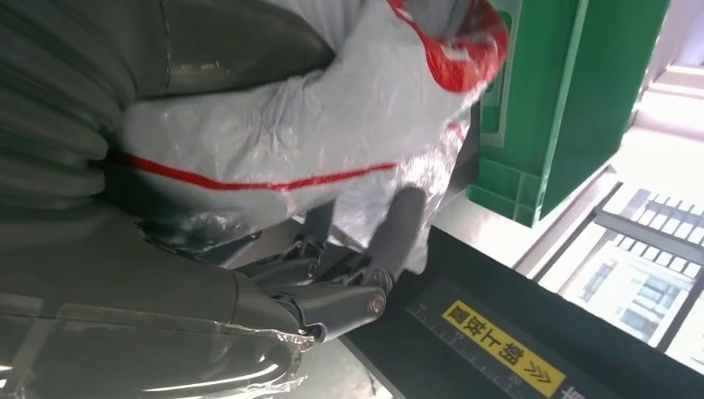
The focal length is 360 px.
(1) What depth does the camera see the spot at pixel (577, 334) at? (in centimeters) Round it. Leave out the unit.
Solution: 26
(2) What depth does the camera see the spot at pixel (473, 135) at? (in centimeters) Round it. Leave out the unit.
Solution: 46
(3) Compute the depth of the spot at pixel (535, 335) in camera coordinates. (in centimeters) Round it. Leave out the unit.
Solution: 27
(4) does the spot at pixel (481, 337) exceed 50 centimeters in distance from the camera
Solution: No
